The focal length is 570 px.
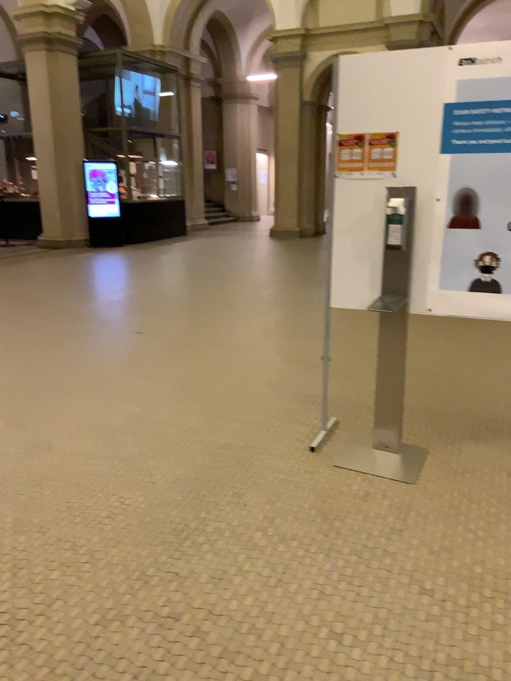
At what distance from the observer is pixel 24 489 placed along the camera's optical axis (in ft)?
8.59

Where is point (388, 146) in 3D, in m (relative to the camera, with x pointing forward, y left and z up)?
(2.67, -0.63, 0.88)

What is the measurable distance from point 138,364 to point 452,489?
2554 mm

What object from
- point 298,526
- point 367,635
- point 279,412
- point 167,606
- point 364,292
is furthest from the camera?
point 279,412

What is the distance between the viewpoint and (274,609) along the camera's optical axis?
1.88m

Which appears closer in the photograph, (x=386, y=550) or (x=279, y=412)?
(x=386, y=550)

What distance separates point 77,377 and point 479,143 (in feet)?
9.82

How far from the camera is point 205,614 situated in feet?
6.09

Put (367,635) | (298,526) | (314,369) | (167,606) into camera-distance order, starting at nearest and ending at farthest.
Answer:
1. (367,635)
2. (167,606)
3. (298,526)
4. (314,369)

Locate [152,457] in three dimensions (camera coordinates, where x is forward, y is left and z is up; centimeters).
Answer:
(292, 53, -64)

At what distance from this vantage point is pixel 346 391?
12.5 ft

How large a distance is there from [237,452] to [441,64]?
2093mm

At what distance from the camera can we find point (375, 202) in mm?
2756

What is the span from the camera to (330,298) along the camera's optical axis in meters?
2.93

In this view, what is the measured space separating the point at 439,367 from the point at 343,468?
181 cm

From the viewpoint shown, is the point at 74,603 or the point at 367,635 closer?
the point at 367,635

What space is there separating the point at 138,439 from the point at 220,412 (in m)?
0.58

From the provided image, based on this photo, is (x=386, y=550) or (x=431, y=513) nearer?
(x=386, y=550)

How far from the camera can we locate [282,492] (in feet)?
8.50

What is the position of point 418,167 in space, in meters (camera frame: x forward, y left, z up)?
(2.62, -0.76, 0.77)

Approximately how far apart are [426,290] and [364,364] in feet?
5.40

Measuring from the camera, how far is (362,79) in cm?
267

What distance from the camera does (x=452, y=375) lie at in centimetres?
411
